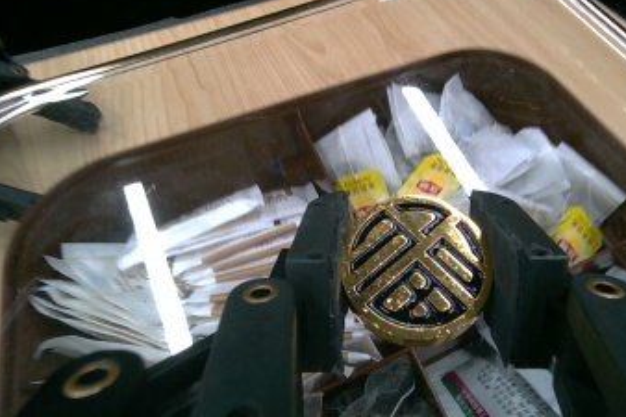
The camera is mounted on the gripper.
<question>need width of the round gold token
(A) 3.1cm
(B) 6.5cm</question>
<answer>A</answer>
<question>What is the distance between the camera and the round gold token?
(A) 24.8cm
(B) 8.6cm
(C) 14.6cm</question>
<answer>B</answer>
